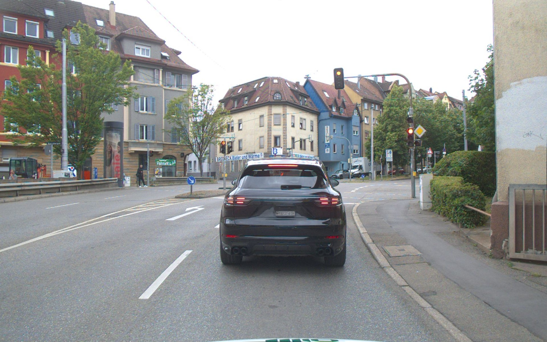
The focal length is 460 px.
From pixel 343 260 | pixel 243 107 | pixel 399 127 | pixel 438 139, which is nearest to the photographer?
pixel 343 260

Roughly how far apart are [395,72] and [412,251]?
50.1 ft

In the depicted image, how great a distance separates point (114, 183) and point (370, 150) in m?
44.1

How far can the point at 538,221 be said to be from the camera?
274 inches

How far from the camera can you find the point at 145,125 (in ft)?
179

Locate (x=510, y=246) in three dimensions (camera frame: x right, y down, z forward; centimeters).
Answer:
(365, 117, 723)

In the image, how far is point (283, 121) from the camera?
231 ft

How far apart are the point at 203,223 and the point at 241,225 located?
5.58 m

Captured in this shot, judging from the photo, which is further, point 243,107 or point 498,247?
point 243,107

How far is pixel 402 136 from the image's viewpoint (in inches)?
2544

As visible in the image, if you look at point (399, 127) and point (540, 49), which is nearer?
point (540, 49)

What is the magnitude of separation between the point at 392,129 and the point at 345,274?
6086 centimetres

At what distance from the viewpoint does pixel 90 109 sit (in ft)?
97.0

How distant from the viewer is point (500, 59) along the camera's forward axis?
749 cm

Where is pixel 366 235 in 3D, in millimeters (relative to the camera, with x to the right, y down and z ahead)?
(1876, 1358, 9757)

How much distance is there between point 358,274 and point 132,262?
358 cm

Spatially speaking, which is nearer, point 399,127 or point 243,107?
point 399,127

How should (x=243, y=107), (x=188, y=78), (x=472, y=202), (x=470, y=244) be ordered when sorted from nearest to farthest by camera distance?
(x=470, y=244), (x=472, y=202), (x=188, y=78), (x=243, y=107)

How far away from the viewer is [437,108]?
253 feet

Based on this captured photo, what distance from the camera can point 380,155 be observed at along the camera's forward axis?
6577cm

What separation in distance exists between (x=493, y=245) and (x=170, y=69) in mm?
54503

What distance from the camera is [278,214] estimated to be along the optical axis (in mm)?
6505

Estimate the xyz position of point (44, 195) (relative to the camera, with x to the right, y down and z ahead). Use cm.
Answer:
(-1164, 132, 2294)
